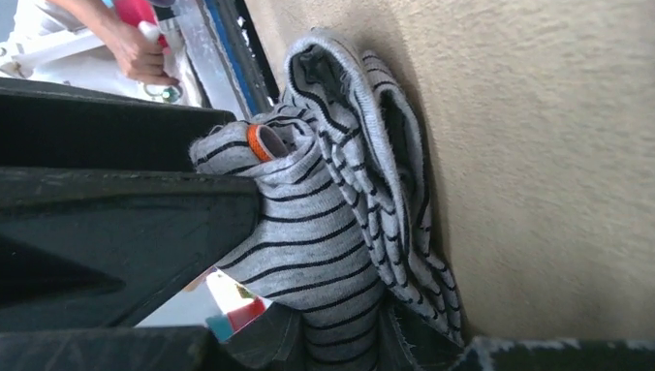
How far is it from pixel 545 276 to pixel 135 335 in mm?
59

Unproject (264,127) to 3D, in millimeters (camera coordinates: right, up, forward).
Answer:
(-16, 15, 108)

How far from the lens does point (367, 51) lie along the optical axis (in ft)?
0.29

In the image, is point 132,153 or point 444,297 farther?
point 132,153

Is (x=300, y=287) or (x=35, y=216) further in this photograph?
(x=300, y=287)

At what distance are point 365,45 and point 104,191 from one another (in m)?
0.06

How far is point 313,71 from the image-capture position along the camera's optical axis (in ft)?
0.32

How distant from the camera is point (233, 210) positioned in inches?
3.96

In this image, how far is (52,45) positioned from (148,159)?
88.3cm

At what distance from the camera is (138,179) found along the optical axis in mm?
94

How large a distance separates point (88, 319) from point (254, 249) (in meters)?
0.04

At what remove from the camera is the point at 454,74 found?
6.5 centimetres

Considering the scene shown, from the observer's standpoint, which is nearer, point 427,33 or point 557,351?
point 557,351

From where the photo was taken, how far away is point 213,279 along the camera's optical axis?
7.942 feet

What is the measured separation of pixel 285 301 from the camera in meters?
0.11

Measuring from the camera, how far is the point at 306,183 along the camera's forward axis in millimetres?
99

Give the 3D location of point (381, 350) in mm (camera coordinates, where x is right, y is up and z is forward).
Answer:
(14, -43, 110)
